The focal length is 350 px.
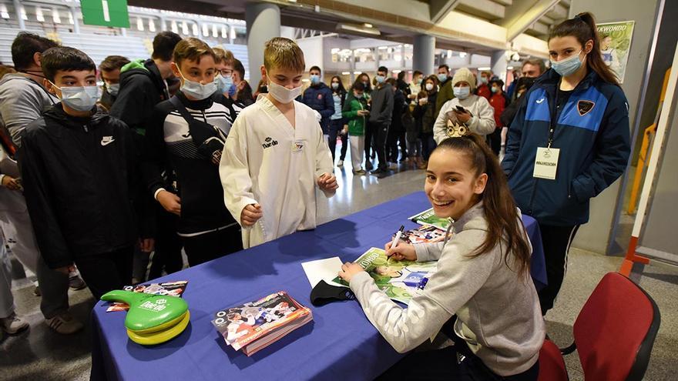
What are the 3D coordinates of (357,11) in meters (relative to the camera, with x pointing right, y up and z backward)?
(0.39, 3.68, -7.17)

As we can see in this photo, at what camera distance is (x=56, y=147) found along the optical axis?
1.57 m

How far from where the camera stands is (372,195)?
4852 millimetres

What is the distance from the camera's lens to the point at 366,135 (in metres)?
6.36

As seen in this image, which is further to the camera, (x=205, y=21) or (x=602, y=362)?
(x=205, y=21)

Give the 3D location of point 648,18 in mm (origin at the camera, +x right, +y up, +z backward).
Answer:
(2385, 1325, -2686)

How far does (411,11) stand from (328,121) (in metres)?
4.52

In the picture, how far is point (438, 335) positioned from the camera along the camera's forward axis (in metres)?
2.07

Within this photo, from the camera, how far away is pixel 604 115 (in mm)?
1720

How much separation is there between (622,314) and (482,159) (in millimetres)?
616

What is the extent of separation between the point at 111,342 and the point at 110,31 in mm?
11117

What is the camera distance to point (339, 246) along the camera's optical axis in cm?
155

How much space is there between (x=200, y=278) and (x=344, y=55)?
16.2m

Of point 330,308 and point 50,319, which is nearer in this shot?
point 330,308

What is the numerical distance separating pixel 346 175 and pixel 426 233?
14.4 feet

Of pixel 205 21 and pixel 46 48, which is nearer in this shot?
pixel 46 48

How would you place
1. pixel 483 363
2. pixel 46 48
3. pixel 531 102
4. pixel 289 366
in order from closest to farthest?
pixel 289 366
pixel 483 363
pixel 531 102
pixel 46 48

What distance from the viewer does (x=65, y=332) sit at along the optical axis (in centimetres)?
214

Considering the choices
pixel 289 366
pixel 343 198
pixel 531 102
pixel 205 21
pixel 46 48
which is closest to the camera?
pixel 289 366

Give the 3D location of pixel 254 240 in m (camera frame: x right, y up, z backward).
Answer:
(-0.40, -0.24, -1.65)

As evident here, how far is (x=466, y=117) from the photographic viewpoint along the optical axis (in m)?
3.36

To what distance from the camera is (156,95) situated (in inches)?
87.7

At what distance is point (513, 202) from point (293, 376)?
2.65ft
